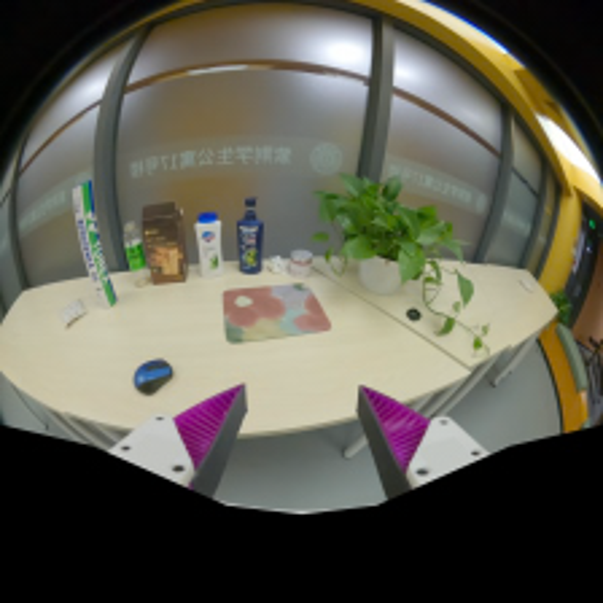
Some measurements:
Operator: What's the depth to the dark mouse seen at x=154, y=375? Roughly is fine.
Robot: approx. 37 cm
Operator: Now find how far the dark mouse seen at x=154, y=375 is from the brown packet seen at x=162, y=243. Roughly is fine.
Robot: approx. 39 cm
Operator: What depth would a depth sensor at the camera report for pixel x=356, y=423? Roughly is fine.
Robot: approx. 112 cm
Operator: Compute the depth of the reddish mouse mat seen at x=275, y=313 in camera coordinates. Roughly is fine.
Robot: approx. 60 cm
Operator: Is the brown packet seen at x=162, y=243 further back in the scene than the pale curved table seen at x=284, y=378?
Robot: yes
